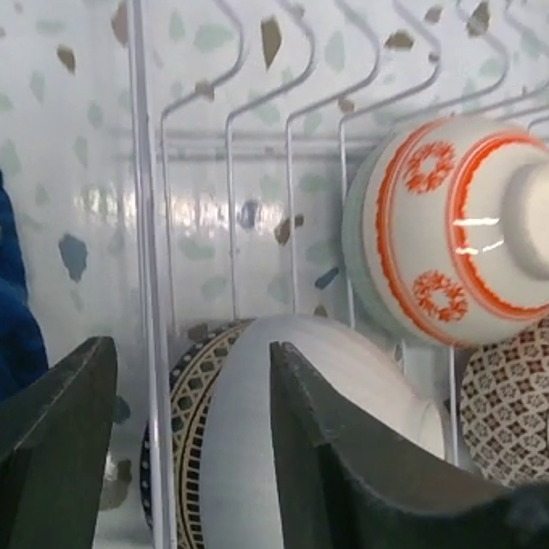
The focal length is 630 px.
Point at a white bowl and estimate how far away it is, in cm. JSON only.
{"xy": [242, 532], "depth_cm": 20.8}
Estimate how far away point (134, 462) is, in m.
0.295
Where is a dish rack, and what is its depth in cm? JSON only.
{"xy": [342, 0], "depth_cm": 33.9}
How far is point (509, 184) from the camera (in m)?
0.256
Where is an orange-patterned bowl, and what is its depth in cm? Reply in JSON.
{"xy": [470, 229], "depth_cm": 25.7}
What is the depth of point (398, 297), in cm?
28.0
